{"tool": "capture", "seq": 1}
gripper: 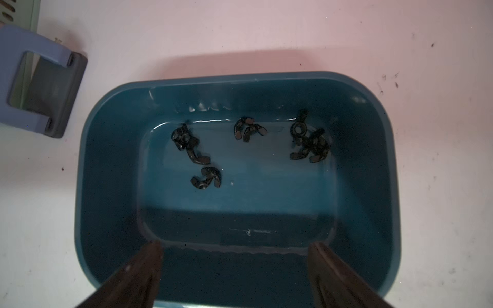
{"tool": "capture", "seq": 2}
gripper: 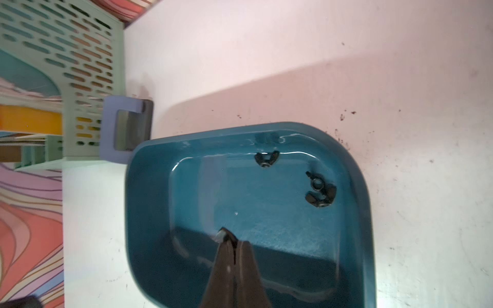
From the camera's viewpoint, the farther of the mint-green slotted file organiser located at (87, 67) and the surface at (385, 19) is the mint-green slotted file organiser located at (87, 67).
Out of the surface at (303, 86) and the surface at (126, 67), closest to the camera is the surface at (303, 86).
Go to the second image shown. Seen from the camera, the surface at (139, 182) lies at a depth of 23.4 centimetres.
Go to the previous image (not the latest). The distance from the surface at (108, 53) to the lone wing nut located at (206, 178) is 20.5 centimetres.
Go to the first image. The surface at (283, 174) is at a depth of 19.2 centimetres.
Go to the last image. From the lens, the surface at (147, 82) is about 30.9 centimetres away.
